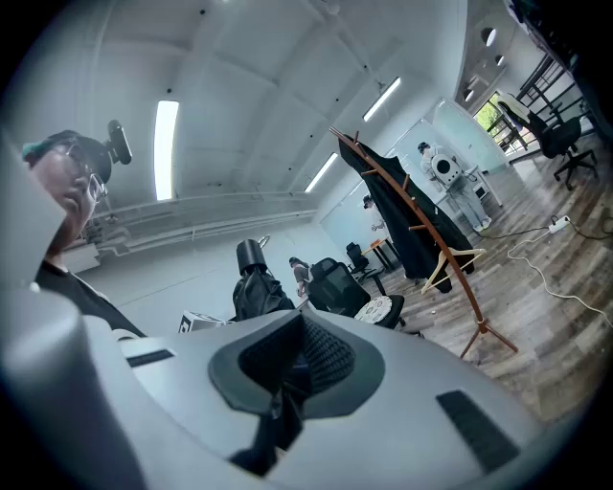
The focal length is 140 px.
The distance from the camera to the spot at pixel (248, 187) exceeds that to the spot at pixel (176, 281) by 1.5 meters.
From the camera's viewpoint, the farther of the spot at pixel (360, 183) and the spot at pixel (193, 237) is the spot at pixel (360, 183).
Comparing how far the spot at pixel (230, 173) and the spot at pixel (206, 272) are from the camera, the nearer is the spot at pixel (206, 272).
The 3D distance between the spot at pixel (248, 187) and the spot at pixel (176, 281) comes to 2.7 meters.
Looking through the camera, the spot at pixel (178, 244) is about 2.3 meters away.
